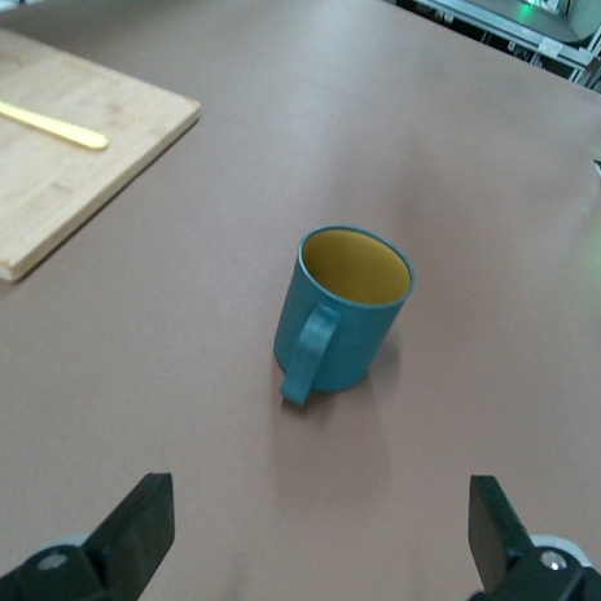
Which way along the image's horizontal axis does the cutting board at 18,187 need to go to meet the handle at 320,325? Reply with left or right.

right

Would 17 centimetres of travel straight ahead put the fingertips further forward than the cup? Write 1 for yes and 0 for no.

0

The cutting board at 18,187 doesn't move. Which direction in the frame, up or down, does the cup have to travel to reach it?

up

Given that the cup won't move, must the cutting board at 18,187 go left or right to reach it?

right

